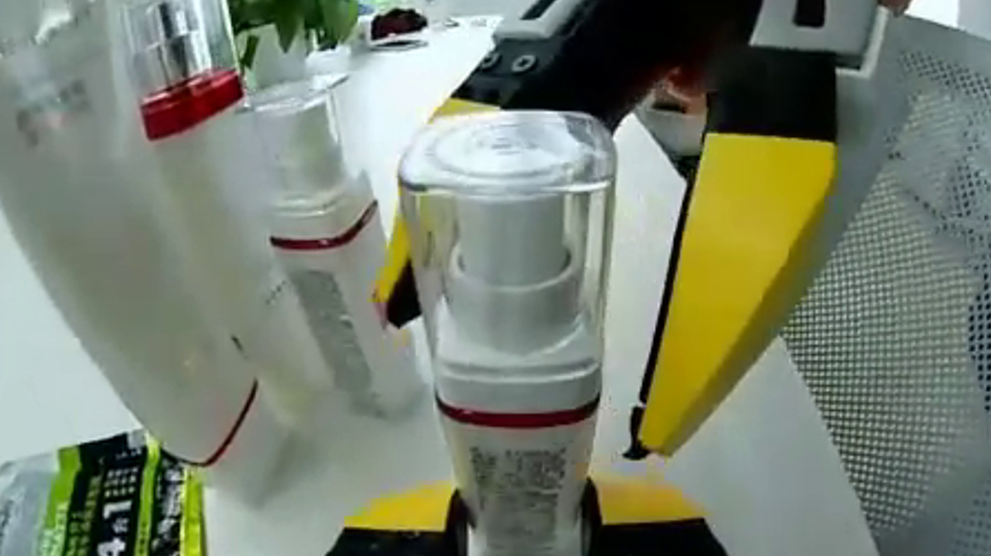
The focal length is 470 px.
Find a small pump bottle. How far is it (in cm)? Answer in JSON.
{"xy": [507, 190], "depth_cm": 5.6}
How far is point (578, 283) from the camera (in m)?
0.06
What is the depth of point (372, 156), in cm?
40.2
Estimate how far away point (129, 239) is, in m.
0.09
